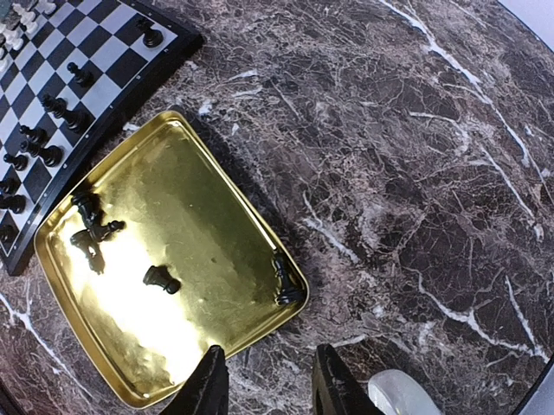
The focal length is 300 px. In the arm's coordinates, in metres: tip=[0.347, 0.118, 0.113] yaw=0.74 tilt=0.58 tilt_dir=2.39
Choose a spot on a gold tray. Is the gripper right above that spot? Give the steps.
Gold tray: pixel (191, 222)
Where the gripper would land: (279, 304)
Offset right in the image ≈ -0.061 m
Offset up in the image ≈ 0.057 m
Image right, in the arm's axes = (cos(yaw), sin(yaw)) = (cos(0.74), sin(0.74)) = (0.738, 0.674)
Image up, in the arm's axes = (-sin(yaw), cos(yaw)) = (-0.674, 0.738)
Move = offset right * image right + offset up * image up = -0.061 * (0.738, 0.674) + 0.057 * (-0.674, 0.738) = (-0.083, 0.001) m
Target = tip + move = (0.347, 0.118) + (-0.083, 0.001) = (0.264, 0.119) m
Distance to move = sqrt((-0.083)^2 + 0.001^2) = 0.083 m
Lined up (within 0.02 m)? 0.083 >= 0.02, so no
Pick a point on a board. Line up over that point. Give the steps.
Board: pixel (93, 34)
Where the gripper would land: (279, 304)
Offset right in the image ≈ -0.176 m
Offset up in the image ≈ 0.239 m
Image right, in the arm's axes = (cos(yaw), sin(yaw)) = (cos(0.74), sin(0.74)) = (0.738, 0.674)
Image up, in the arm's axes = (-sin(yaw), cos(yaw)) = (-0.674, 0.738)
Move = offset right * image right + offset up * image up = -0.176 * (0.738, 0.674) + 0.239 * (-0.674, 0.738) = (-0.291, 0.058) m
Target = tip + move = (0.347, 0.118) + (-0.291, 0.058) = (0.056, 0.176) m
Distance to move = sqrt((-0.291)^2 + 0.058^2) = 0.297 m
Lined up before moving (within 0.02 m)? 0.297 >= 0.02, so no
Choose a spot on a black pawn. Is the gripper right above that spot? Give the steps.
Black pawn: pixel (50, 155)
Where the gripper would land: (279, 304)
Offset right in the image ≈ -0.184 m
Offset up in the image ≈ 0.110 m
Image right, in the arm's axes = (cos(yaw), sin(yaw)) = (cos(0.74), sin(0.74)) = (0.738, 0.674)
Image up, in the arm's axes = (-sin(yaw), cos(yaw)) = (-0.674, 0.738)
Move = offset right * image right + offset up * image up = -0.184 * (0.738, 0.674) + 0.110 * (-0.674, 0.738) = (-0.210, -0.043) m
Target = tip + move = (0.347, 0.118) + (-0.210, -0.043) = (0.137, 0.075) m
Distance to move = sqrt((-0.210)^2 + (-0.043)^2) = 0.214 m
Lined up (within 0.02 m)? 0.214 >= 0.02, so no
